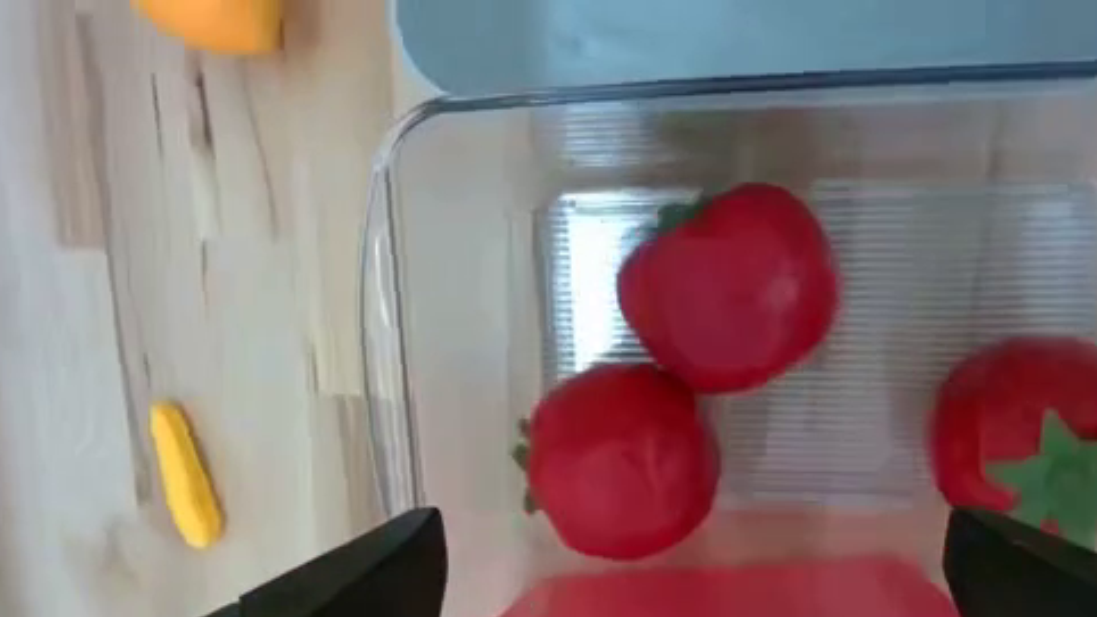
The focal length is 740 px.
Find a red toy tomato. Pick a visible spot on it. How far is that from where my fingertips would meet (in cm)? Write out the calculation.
Where the fingertips would meet: at (697, 546), depth ≈ 11.0 cm
Red toy tomato: at (729, 276), depth ≈ 21.5 cm
Ahead = object depth - fingertip depth = 21.5 - 11.0 = 10.5 cm
Right of the fingertips ≈ 1.9 cm
Down from the fingertips ≈ -6.0 cm
Total distance = √(ahead² + right² + down²) = √(10.5² + 1.9² + (-6.0)²) = 12.2 cm
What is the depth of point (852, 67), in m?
0.252
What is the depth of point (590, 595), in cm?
28.0
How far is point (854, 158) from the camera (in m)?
0.261
